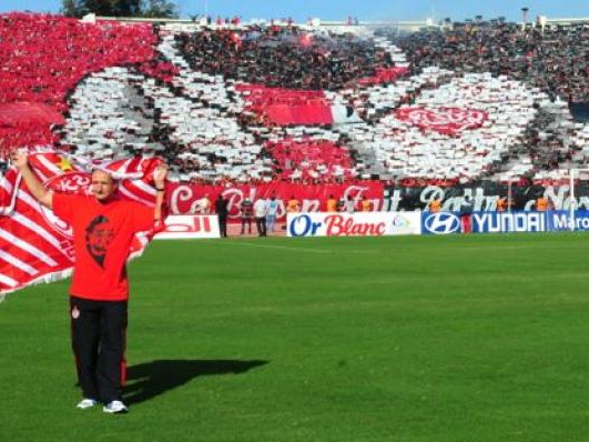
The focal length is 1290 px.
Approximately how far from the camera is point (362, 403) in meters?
10.9

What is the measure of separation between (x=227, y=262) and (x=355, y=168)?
39405 mm

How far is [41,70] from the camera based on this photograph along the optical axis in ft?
250

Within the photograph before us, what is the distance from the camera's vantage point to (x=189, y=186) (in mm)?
61859

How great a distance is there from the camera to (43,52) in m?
78.0

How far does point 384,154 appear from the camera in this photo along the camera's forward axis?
74179mm

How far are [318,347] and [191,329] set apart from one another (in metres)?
2.74

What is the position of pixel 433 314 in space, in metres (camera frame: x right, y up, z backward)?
(2.00, -1.35, -18.66)

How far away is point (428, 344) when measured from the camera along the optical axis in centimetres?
1494

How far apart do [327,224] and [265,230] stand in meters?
2.85

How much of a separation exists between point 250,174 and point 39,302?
4920cm

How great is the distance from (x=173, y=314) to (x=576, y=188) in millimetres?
49280

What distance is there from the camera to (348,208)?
63.2m

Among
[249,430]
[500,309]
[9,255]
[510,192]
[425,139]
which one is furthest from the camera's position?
[425,139]

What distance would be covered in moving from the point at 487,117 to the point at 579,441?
70.9m

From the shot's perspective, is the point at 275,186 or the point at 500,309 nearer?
the point at 500,309

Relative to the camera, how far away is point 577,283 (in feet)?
80.6

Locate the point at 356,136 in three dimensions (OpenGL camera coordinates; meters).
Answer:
(3.65, 4.99, -76.04)

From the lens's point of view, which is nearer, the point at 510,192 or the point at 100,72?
the point at 510,192

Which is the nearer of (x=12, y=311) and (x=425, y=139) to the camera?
(x=12, y=311)

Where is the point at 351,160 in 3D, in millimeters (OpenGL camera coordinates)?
(3198, 3418, -73160)

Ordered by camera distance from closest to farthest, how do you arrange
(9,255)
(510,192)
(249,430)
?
(249,430) < (9,255) < (510,192)

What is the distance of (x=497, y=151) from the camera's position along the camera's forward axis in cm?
7537
